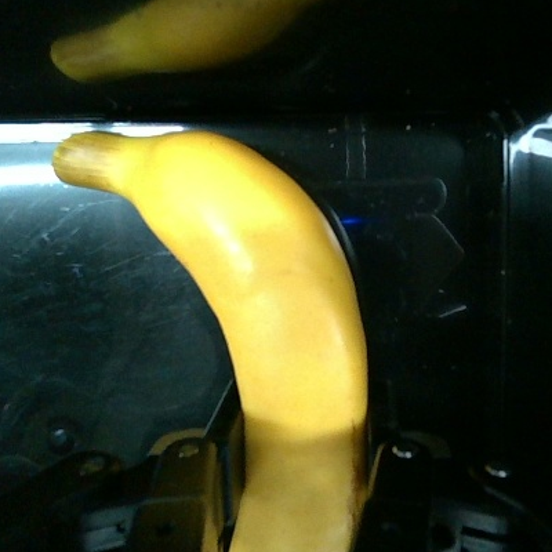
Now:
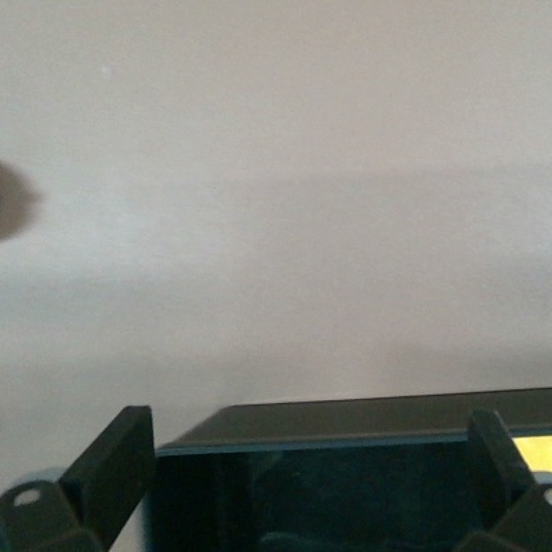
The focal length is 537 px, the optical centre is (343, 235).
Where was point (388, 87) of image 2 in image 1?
out of view
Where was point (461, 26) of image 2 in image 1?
out of view
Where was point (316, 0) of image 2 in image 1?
out of view
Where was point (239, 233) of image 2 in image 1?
out of view
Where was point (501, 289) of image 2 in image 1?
out of view
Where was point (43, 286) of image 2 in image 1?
out of view
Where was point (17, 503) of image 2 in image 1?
on the gripper
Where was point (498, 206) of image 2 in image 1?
out of view
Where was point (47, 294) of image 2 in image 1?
out of view
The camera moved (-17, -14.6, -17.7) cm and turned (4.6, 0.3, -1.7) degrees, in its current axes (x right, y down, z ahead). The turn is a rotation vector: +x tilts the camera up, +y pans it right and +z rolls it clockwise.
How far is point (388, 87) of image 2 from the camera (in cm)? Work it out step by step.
Match in image 1: out of view, so can't triangulate
Depth ~ 36.4 cm
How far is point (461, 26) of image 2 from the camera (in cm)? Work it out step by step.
Match in image 1: out of view, so can't triangulate
Depth ~ 36.2 cm
